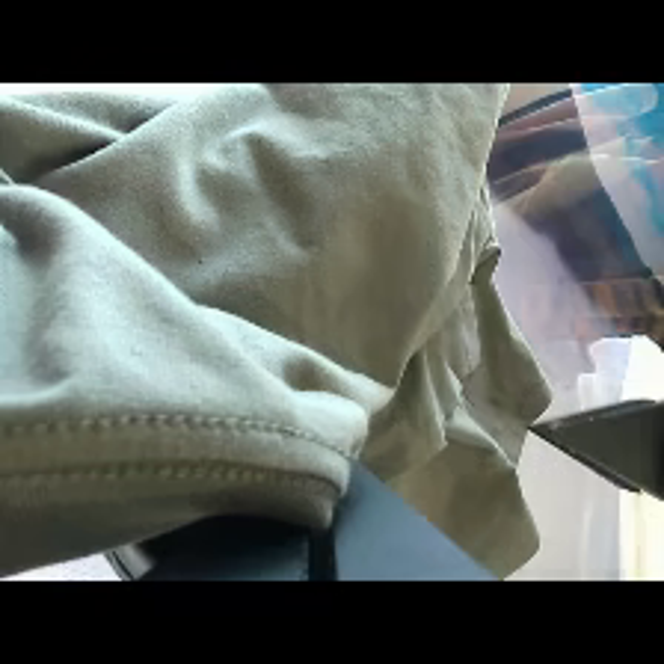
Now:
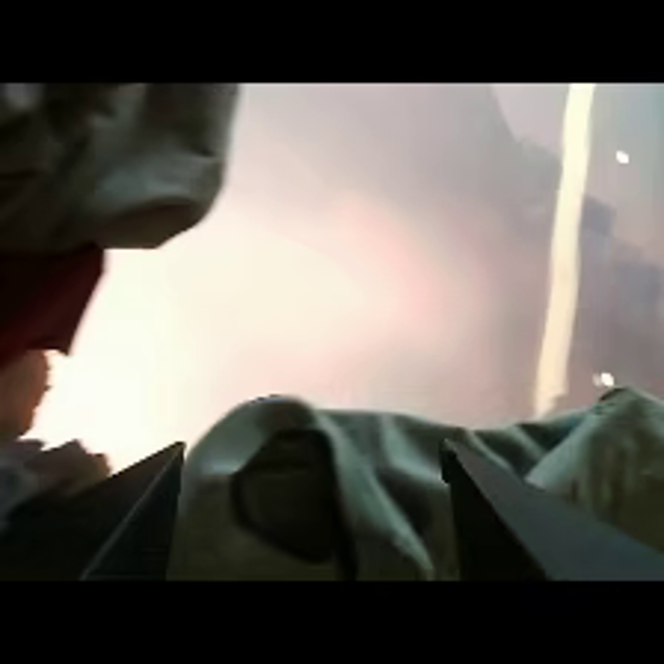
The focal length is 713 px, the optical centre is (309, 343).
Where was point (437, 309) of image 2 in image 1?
out of view
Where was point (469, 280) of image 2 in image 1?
out of view
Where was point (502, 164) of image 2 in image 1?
out of view
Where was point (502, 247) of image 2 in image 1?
out of view
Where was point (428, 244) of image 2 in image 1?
out of view
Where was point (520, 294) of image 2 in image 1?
out of view
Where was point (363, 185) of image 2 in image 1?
out of view
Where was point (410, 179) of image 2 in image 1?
out of view
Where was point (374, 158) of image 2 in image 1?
out of view
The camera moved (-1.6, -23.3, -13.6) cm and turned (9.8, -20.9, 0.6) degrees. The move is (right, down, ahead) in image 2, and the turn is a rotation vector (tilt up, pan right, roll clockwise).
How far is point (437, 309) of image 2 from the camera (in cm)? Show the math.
Match in image 1: out of view, so can't triangulate
Depth: about 47.9 cm
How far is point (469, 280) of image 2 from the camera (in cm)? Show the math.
Match in image 1: out of view, so can't triangulate
Depth: about 50.0 cm
